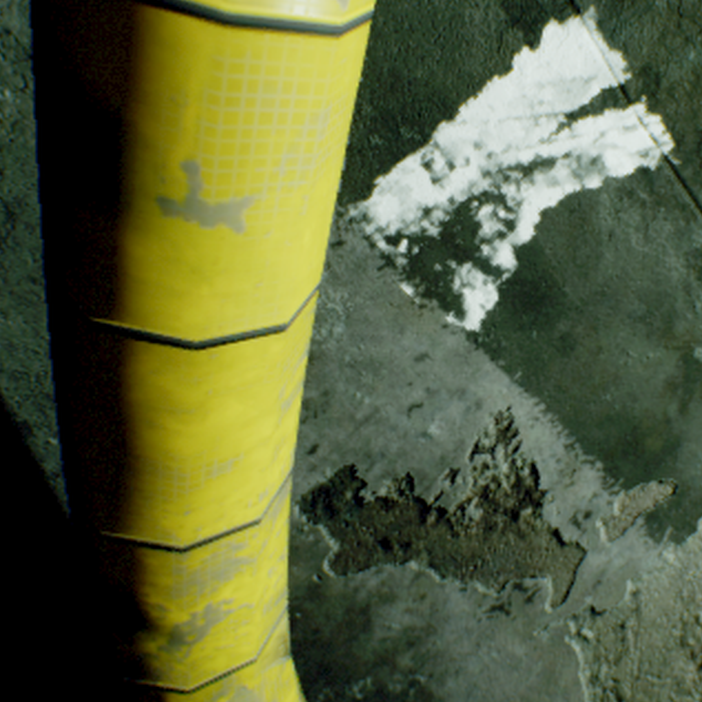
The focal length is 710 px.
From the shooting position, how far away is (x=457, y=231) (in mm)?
2268

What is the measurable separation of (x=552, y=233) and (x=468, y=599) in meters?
1.44

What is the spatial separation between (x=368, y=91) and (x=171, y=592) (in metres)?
1.37

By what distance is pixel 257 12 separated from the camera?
0.85 metres

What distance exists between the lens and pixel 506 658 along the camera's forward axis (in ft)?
9.23

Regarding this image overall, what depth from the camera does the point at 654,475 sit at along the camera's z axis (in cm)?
266

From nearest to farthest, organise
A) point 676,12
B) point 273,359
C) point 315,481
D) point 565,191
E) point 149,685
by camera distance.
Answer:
point 273,359 < point 149,685 < point 676,12 < point 565,191 < point 315,481

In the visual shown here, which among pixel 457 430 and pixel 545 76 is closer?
pixel 545 76

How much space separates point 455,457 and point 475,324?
508 millimetres

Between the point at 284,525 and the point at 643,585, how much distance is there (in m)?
1.81

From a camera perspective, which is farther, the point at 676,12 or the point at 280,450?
the point at 676,12

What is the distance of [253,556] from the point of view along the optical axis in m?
1.55

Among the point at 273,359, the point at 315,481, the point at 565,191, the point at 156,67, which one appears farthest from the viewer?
the point at 315,481

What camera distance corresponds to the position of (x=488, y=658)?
281cm

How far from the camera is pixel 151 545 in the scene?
1.43 meters

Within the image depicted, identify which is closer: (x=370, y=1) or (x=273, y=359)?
(x=370, y=1)

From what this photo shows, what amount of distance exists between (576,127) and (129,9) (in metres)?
1.68

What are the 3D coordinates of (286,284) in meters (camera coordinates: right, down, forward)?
(-0.09, -0.11, 1.14)

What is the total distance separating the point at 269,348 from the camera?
1.21m

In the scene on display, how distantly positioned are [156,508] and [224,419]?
0.76 feet

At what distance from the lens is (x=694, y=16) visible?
198 cm

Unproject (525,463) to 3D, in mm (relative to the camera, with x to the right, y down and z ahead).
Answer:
(675, 428, 2639)

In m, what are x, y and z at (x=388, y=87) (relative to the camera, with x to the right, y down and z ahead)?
(0.12, -0.76, 2.02)
